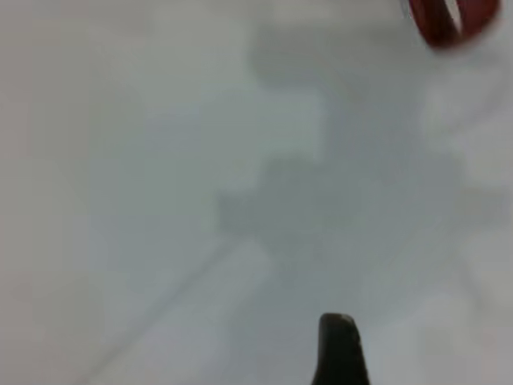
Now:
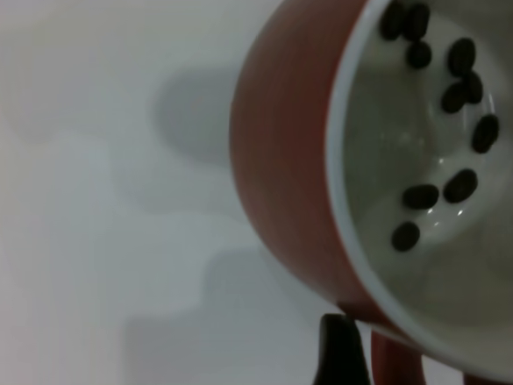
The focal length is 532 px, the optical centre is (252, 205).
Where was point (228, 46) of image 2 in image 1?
out of view
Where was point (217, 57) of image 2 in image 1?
out of view
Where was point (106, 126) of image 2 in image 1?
out of view
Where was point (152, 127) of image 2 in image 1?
out of view
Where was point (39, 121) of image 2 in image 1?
out of view
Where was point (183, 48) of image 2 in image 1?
out of view
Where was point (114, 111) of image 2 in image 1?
out of view
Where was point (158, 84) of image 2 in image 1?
out of view
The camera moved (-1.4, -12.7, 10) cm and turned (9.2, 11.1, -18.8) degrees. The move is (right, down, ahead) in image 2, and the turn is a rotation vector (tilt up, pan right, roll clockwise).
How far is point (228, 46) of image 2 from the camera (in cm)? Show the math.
Match in image 1: out of view, so can't triangulate
Estimated depth: about 16.0 cm
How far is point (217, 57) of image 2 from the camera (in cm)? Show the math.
Match in image 1: out of view, so can't triangulate
Estimated depth: about 16.0 cm
